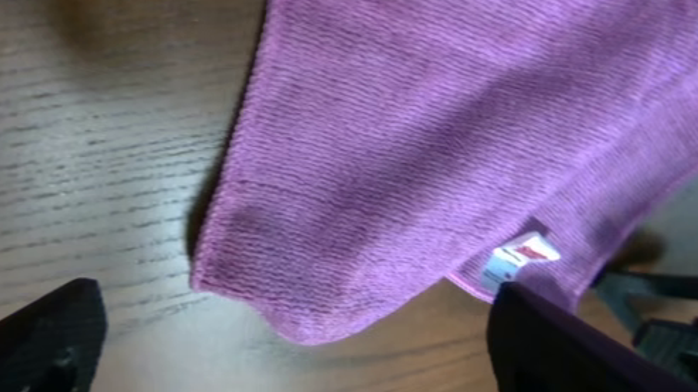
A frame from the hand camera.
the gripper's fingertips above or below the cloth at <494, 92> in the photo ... Below.
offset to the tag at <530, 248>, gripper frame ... Right: 4.5 inches / down: 2.8 inches / forward: 4.1 inches.
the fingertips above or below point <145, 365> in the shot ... Above.
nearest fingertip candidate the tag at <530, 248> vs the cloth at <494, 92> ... The cloth.
